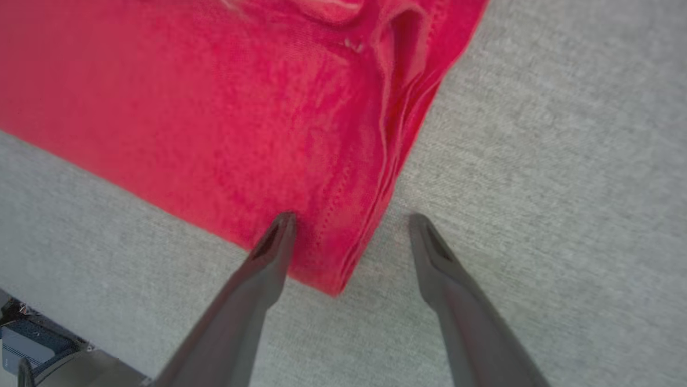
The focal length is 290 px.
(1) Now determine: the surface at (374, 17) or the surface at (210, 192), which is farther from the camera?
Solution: the surface at (210, 192)
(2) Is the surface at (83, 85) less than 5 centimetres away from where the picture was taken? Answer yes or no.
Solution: no
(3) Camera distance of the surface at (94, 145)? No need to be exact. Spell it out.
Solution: eleven centimetres
